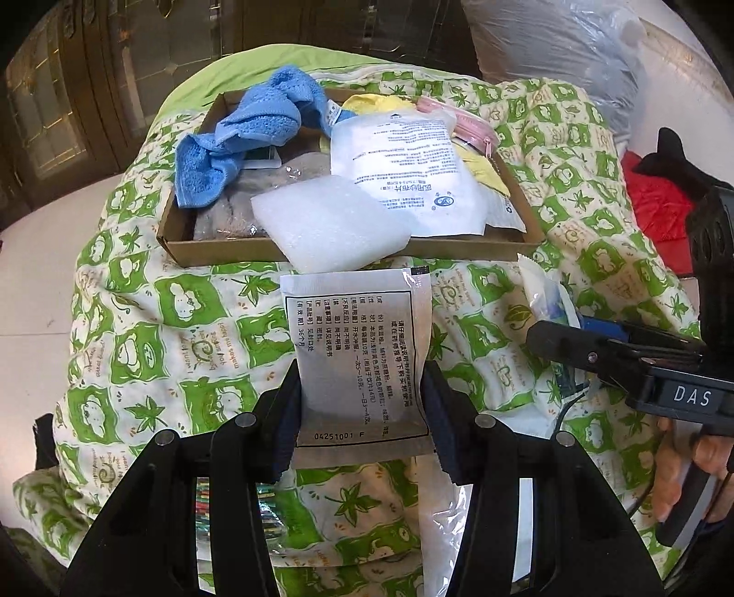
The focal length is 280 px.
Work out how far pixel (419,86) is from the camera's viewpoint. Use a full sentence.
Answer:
Pixel (419,86) sits 0.304 meters from the camera.
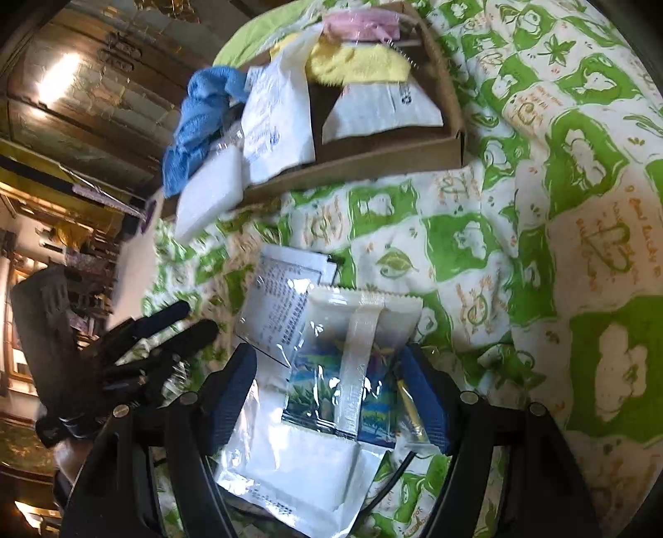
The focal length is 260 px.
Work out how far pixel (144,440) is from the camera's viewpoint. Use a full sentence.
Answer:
Pixel (144,440) sits 0.055 meters from the camera.
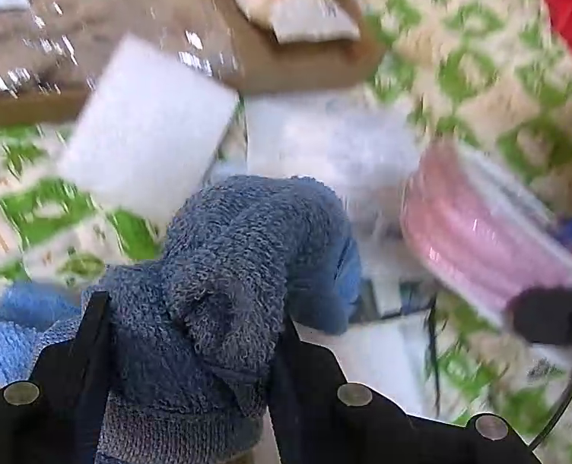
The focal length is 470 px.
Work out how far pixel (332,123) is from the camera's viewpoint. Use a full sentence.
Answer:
Pixel (332,123) sits 0.278 meters from the camera.
